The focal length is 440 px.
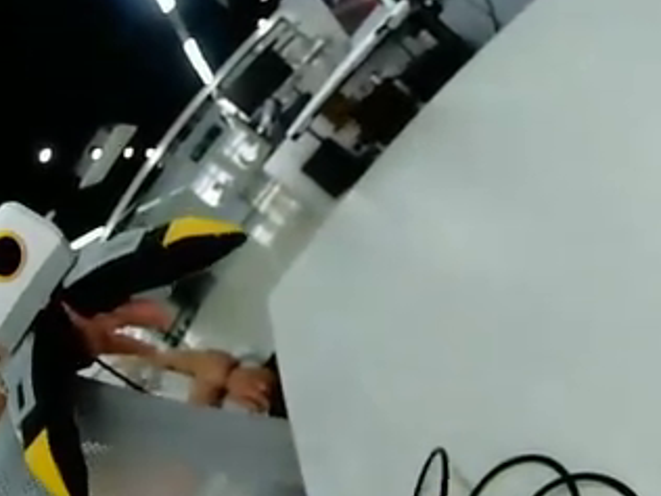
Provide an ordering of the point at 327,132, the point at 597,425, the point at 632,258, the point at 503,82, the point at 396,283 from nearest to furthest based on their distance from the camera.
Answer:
1. the point at 597,425
2. the point at 632,258
3. the point at 396,283
4. the point at 503,82
5. the point at 327,132

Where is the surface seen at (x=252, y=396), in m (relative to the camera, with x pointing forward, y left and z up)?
(0.812, 0.159, -0.278)

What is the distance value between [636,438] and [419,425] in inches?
3.84

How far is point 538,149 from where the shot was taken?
24.3 centimetres

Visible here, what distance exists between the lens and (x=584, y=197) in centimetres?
17.9

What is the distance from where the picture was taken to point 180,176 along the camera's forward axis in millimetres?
5200

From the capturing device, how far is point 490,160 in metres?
0.286

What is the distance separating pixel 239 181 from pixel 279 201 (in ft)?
2.133

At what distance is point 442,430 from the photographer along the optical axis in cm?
16.2

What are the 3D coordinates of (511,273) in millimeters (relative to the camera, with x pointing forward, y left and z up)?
(190, -82, -11)

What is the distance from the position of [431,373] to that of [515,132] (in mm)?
187

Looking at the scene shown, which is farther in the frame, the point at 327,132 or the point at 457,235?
the point at 327,132

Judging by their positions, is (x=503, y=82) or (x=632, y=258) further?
(x=503, y=82)

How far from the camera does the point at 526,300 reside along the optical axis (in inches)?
6.69

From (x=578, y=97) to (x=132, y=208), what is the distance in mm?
5591

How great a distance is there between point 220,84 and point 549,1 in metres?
5.232

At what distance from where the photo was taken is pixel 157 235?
9.36 inches

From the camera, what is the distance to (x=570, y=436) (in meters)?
0.113

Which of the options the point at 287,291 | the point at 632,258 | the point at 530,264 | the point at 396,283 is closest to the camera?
the point at 632,258

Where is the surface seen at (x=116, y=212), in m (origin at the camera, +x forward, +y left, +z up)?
(5.103, 2.718, 0.492)

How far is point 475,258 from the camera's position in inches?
8.76

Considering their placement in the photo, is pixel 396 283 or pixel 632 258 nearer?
pixel 632 258

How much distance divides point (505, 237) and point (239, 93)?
3.394 metres
